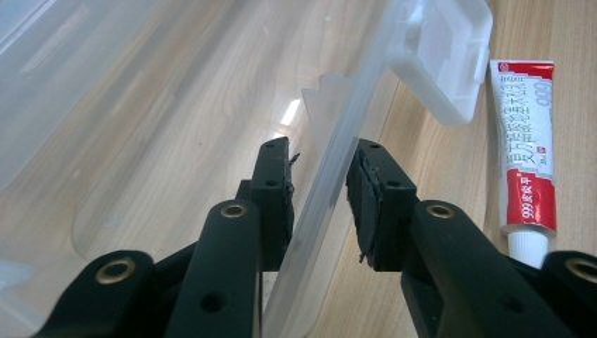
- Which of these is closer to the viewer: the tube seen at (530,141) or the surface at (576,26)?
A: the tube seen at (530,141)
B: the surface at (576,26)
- A
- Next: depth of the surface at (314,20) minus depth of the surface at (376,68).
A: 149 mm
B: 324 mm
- A
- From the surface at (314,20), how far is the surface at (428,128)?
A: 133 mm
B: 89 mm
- A
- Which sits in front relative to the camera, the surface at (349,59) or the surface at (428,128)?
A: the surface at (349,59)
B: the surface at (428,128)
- B
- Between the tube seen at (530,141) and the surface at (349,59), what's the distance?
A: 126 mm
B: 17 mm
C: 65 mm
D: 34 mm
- A
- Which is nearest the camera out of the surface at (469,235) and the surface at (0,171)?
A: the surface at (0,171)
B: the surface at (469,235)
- B
